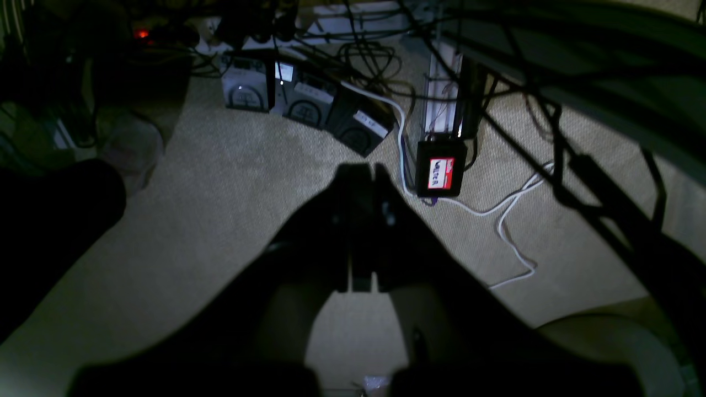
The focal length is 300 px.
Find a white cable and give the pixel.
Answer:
(500, 226)

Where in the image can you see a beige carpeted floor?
(222, 182)

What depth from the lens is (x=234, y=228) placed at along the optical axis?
2.538 ft

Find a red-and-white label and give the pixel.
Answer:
(440, 173)
